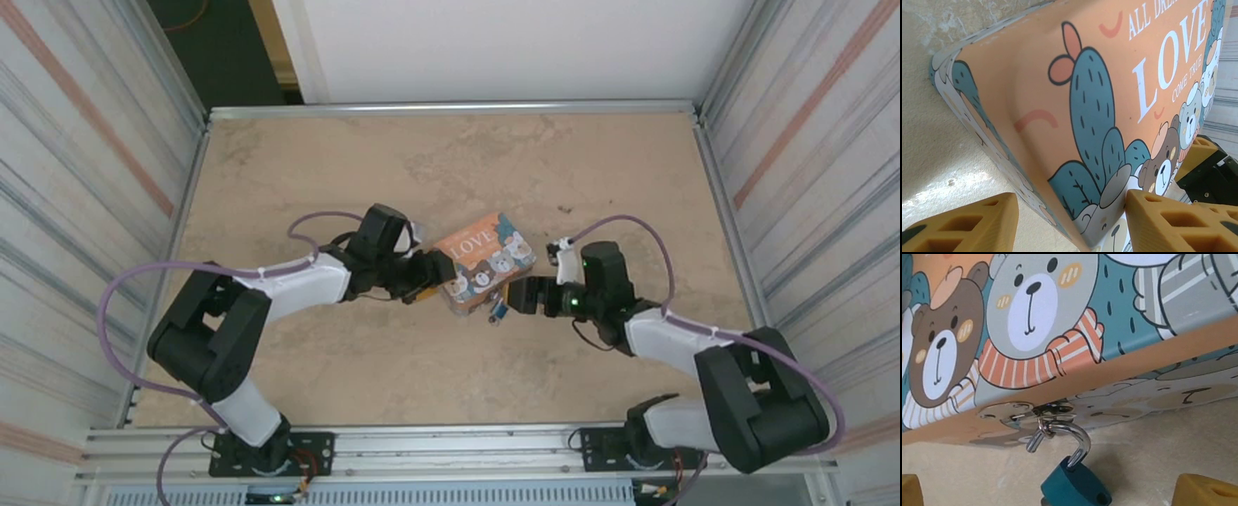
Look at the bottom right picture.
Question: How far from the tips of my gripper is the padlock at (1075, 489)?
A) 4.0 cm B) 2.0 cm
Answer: A) 4.0 cm

